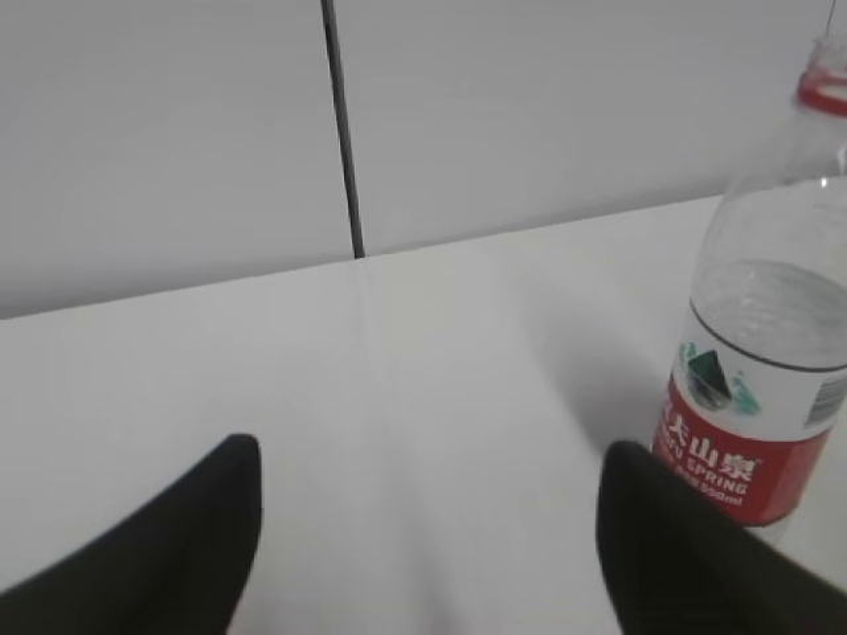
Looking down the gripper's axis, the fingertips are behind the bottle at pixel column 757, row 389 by 96 mm.
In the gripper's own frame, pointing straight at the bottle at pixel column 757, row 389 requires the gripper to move down.
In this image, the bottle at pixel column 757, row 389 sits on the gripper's right.
